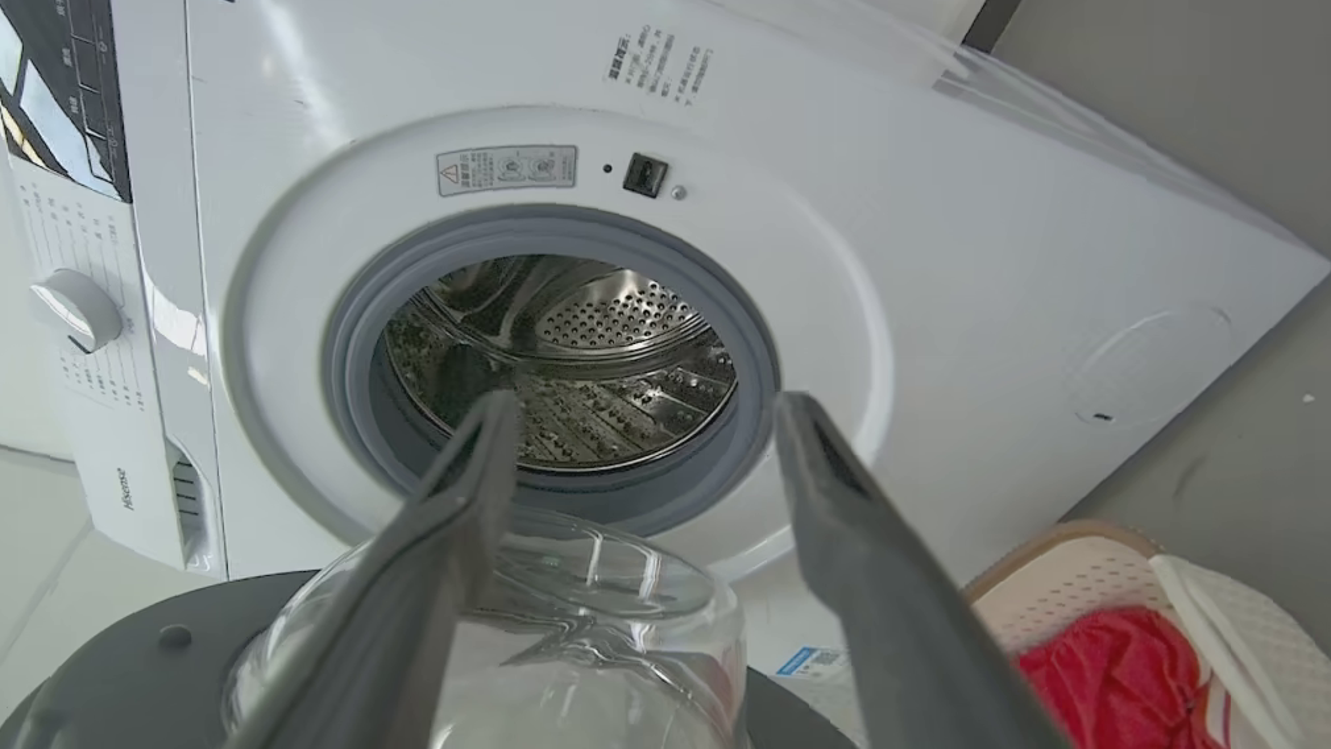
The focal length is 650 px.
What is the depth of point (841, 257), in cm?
41.8
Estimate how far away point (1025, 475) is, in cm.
53.3
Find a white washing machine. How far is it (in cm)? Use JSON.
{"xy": [444, 152], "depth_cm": 37.1}
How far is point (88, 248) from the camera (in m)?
0.405
